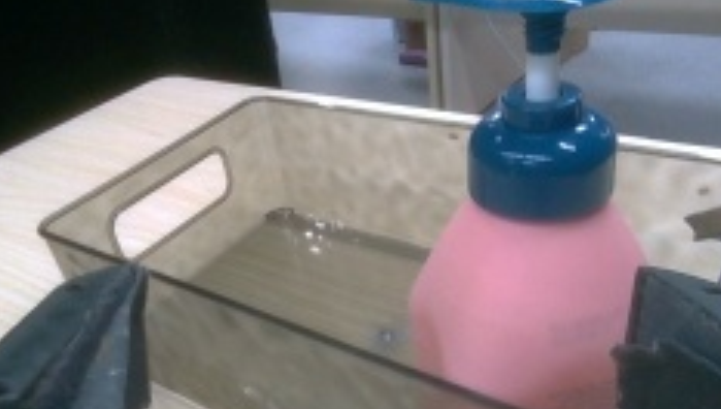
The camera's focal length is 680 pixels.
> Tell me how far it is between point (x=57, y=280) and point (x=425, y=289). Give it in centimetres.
27.2 cm.
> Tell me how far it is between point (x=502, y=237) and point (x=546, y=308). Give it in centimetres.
2.1 cm.
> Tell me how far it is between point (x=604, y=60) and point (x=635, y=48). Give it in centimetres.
15.0 cm.
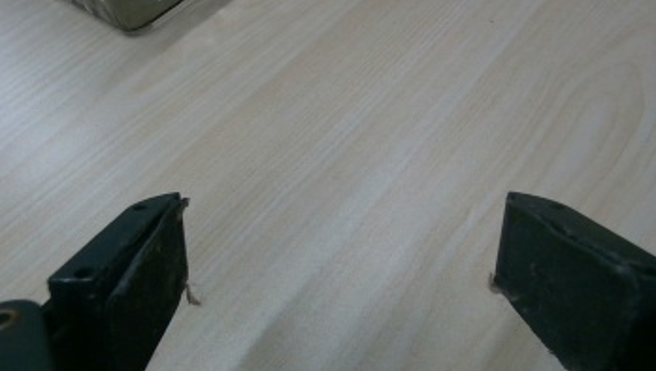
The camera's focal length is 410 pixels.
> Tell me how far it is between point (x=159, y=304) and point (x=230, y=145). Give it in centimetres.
10.3 cm.
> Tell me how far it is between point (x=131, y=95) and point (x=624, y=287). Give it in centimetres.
20.7 cm.
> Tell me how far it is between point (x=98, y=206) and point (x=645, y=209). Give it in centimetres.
20.3 cm.
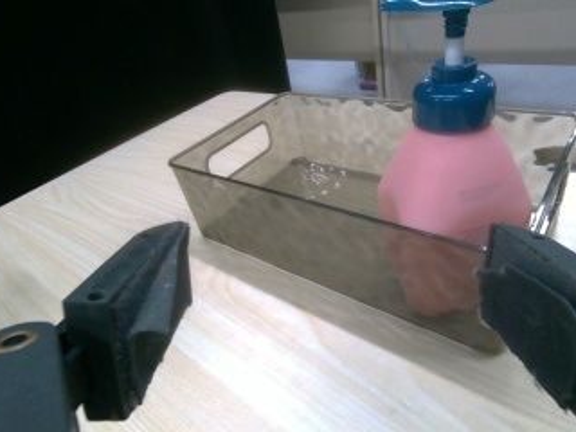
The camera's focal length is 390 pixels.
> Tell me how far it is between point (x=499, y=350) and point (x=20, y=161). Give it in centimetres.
94.7 cm.
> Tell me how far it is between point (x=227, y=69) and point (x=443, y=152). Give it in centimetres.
136.4 cm.
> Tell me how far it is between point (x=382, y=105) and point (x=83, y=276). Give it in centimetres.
30.3 cm.
